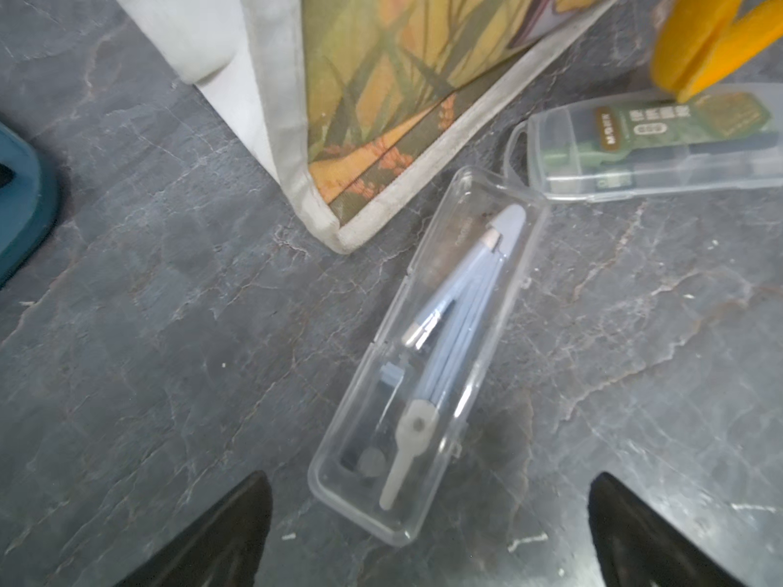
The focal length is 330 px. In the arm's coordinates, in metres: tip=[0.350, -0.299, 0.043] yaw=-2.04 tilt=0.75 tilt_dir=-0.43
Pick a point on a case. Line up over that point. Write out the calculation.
Case: pixel (393, 435)
Spot straight below the gripper: (436, 459)
Offset right in the picture ≈ -0.017 m
Offset up in the picture ≈ 0.008 m
Picture right, in the arm's axes = (cos(yaw), sin(yaw)) = (cos(-2.04), sin(-2.04)) = (-0.452, -0.892)
Picture up, in the arm's axes = (-sin(yaw), cos(yaw)) = (0.892, -0.452)
Move = offset right * picture right + offset up * picture up = -0.017 * (-0.452, -0.892) + 0.008 * (0.892, -0.452) = (0.015, 0.012) m
Goal = tip + move = (0.350, -0.299) + (0.015, 0.012) = (0.365, -0.287) m
Length of the move = sqrt(0.015^2 + 0.012^2) = 0.019 m
Lined up before moving (within 0.02 m)? 0.019 < 0.02, so yes
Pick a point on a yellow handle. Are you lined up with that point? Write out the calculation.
Yellow handle: pixel (706, 43)
Spot straight below the gripper: (436, 459)
Offset right in the picture ≈ 0.086 m
Offset up in the picture ≈ 0.119 m
Picture right, in the arm's axes = (cos(yaw), sin(yaw)) = (cos(-2.04), sin(-2.04)) = (-0.452, -0.892)
Picture up, in the arm's axes = (-sin(yaw), cos(yaw)) = (0.892, -0.452)
Move = offset right * picture right + offset up * picture up = 0.086 * (-0.452, -0.892) + 0.119 * (0.892, -0.452) = (0.067, -0.131) m
Goal = tip + move = (0.350, -0.299) + (0.067, -0.131) = (0.417, -0.430) m
Length of the move = sqrt(0.067^2 + (-0.131)^2) = 0.147 m
Lined up (within 0.02 m)? 0.147 >= 0.02, so no
